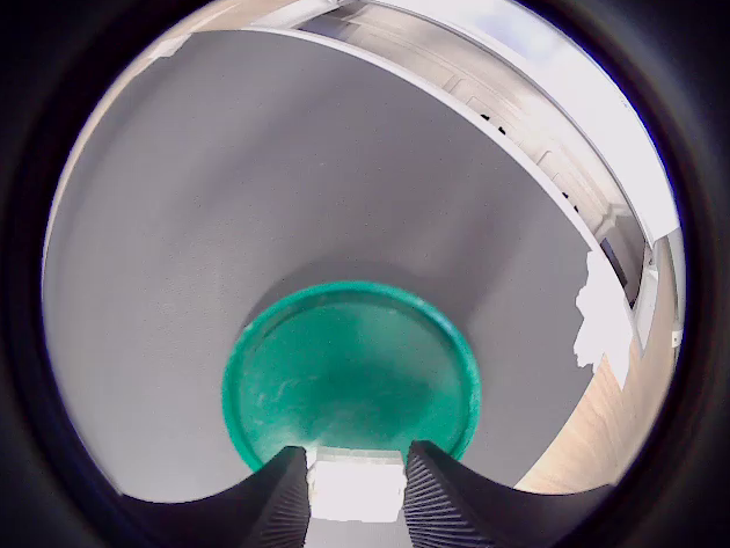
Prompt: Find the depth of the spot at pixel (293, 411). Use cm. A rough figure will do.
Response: 9 centimetres

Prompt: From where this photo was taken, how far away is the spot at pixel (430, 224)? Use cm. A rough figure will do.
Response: 10 centimetres

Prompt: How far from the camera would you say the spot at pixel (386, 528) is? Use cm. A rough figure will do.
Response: 9 centimetres

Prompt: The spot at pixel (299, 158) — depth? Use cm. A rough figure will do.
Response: 10 centimetres

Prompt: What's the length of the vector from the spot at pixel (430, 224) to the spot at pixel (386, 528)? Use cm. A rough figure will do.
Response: 13 centimetres

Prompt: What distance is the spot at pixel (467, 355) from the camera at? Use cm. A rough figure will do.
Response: 10 centimetres

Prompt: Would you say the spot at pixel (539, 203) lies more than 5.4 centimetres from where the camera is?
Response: Yes

